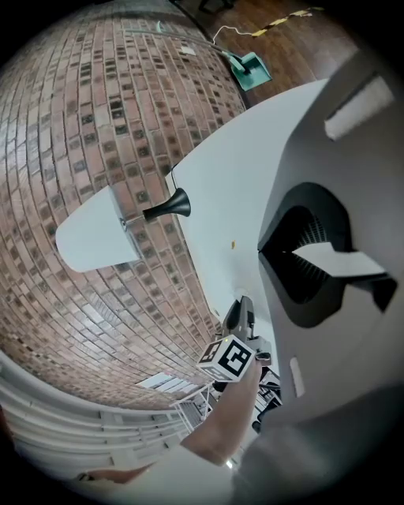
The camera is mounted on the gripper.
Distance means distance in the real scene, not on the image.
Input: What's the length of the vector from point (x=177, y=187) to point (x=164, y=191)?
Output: about 0.111 m
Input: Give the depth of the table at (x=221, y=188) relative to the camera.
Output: about 0.213 m
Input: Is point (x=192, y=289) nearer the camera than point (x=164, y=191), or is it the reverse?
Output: point (x=164, y=191)
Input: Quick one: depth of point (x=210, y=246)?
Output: about 0.361 m
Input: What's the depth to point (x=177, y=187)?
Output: about 0.351 m
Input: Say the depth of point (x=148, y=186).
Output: about 0.395 m
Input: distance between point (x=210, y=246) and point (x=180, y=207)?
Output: about 0.149 m
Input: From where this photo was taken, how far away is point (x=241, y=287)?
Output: about 0.308 m
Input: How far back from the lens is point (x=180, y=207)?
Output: about 0.351 m
